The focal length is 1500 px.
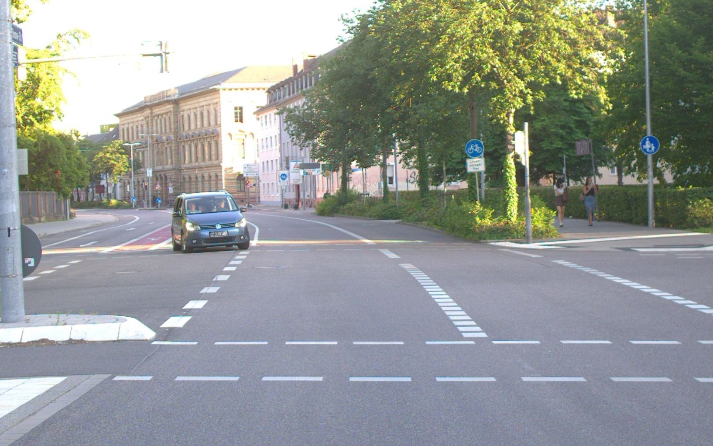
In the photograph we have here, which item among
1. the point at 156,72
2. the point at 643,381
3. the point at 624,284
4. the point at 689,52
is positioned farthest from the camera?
the point at 689,52

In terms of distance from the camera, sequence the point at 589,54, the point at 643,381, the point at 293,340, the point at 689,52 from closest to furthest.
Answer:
the point at 643,381
the point at 293,340
the point at 689,52
the point at 589,54

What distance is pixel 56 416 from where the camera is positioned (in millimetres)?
10278

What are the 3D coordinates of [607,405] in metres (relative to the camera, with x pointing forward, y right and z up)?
(10.83, 1.81, -1.31)

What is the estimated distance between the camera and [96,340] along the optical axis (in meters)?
15.4

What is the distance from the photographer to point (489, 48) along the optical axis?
41.1 meters

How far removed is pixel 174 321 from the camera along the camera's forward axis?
18.0 metres

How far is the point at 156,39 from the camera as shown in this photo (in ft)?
136

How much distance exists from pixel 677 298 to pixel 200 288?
763 cm

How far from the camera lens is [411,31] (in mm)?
42681

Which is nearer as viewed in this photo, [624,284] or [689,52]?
[624,284]

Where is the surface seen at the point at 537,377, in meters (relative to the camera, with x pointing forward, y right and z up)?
(12.40, 1.50, -1.27)

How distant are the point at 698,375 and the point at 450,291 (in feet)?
32.6

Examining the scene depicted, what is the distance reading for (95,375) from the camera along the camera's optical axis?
41.2ft

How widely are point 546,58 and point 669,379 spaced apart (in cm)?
3069

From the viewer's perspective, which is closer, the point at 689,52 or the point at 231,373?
the point at 231,373

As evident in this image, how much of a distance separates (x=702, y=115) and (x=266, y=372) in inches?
1450

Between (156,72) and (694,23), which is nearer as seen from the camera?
(156,72)

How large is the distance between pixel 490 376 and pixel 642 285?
11.7m

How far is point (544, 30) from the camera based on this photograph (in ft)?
138

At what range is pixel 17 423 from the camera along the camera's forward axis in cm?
980

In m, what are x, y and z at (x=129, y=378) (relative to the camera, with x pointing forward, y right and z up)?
(12.32, -1.87, -1.27)

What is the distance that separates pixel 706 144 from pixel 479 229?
34.0 feet
